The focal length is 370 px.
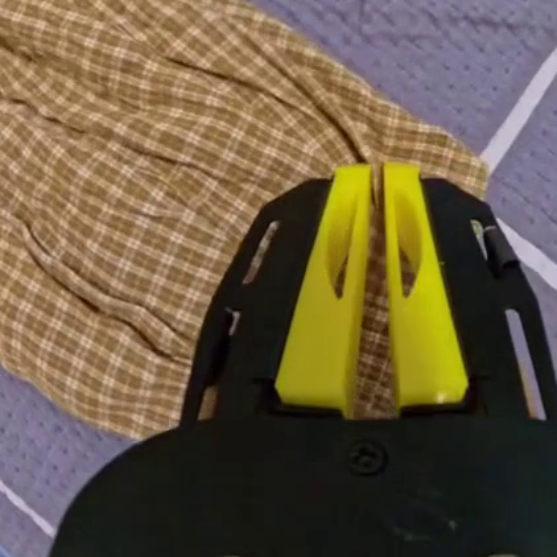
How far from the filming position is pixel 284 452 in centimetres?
5.7

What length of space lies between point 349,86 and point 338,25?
4.5 centimetres

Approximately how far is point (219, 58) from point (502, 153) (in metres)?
0.160

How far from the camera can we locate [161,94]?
170mm

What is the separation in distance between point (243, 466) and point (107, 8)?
0.730ft

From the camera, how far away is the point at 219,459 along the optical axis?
0.058m

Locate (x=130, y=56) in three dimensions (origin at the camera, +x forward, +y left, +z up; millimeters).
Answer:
(164, 83, 104)

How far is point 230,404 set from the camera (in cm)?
7.1

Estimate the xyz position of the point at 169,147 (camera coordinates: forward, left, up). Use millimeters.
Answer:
(172, 55, 59)

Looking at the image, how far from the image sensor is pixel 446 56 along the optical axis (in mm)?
164

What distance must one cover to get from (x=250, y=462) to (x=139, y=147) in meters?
0.160

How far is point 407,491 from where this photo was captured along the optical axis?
48 mm

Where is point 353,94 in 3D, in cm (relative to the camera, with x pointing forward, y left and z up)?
(16.1, -3.3, 8.8)

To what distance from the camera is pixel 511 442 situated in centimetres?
4.8

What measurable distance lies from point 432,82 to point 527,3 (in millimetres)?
101

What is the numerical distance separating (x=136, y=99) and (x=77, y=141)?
3.9 cm

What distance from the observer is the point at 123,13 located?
6.55 inches

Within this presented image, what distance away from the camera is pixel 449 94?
0.166 meters
